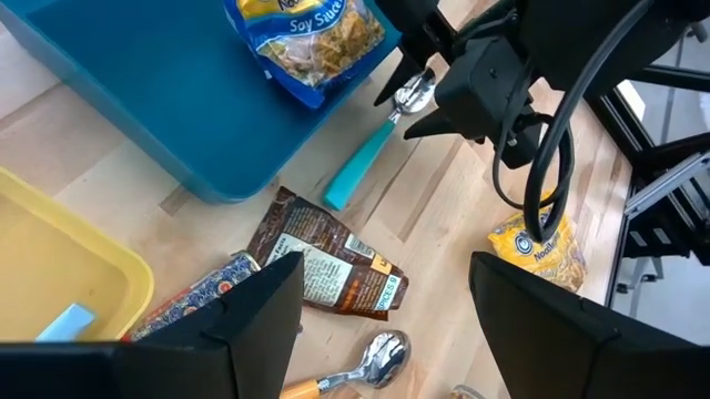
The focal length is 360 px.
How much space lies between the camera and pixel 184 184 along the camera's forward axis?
241mm

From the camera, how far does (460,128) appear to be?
0.808 ft

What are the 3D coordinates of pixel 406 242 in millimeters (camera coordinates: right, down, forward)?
(46, 37, 340)

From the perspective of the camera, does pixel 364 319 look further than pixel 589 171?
No

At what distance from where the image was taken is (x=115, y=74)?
0.791ft

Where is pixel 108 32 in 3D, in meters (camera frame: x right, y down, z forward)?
(-0.171, -0.117, 0.243)

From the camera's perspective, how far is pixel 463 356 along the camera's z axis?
347mm

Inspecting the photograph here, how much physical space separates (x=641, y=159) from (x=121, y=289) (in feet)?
2.483

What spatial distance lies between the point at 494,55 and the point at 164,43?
0.231m

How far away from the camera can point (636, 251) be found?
74.6 cm

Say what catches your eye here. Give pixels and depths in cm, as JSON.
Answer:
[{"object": "blue snack packet", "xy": [311, 40], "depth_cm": 28.2}, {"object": "brown food pouch", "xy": [327, 272], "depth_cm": 27.7}]

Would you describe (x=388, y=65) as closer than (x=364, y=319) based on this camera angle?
No

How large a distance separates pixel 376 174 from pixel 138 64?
0.205 meters

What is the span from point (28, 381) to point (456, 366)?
1.177ft

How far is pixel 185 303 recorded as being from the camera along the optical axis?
0.198m

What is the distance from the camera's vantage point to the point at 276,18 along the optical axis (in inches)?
10.55

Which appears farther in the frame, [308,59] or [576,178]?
[576,178]

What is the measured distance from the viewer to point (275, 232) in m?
0.274
